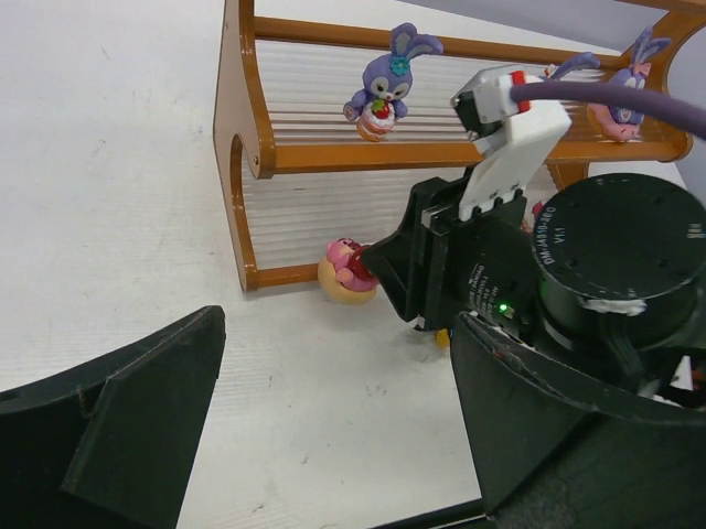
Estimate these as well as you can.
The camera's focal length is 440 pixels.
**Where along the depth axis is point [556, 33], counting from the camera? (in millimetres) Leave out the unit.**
833

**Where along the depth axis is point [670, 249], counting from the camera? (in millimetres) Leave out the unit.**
143

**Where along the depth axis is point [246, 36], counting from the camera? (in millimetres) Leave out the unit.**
297

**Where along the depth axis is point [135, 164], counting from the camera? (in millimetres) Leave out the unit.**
432

